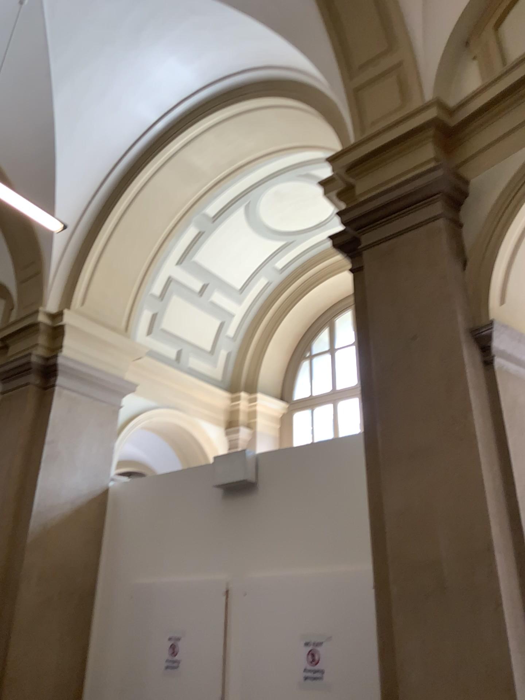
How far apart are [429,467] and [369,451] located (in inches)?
14.5

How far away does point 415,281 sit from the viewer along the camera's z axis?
345 cm

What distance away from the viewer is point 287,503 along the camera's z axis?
4797 mm

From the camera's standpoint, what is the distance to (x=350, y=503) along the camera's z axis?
4422 mm

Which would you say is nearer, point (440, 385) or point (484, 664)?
point (484, 664)

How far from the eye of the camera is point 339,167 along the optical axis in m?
4.21

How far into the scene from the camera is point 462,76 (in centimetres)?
399

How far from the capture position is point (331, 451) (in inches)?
185

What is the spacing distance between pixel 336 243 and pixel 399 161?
2.24ft

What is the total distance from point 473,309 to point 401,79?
5.92 feet

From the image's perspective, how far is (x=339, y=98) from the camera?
173 inches

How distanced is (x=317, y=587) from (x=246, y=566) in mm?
702

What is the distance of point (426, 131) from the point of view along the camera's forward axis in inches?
150

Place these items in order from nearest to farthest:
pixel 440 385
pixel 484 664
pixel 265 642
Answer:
pixel 484 664 < pixel 440 385 < pixel 265 642

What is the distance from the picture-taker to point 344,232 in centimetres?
400

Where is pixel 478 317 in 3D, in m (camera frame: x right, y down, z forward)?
(1.23, -0.18, 3.31)

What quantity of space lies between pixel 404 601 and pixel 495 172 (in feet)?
8.19

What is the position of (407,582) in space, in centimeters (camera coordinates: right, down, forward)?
(71, 115, 285)

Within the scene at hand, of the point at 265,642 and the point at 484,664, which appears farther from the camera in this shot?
the point at 265,642

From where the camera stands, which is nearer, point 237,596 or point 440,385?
point 440,385

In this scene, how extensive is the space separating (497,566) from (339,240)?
232 cm

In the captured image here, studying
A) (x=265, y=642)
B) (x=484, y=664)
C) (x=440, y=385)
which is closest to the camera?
(x=484, y=664)

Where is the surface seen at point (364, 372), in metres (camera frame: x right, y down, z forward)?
(0.62, 0.15, 3.57)
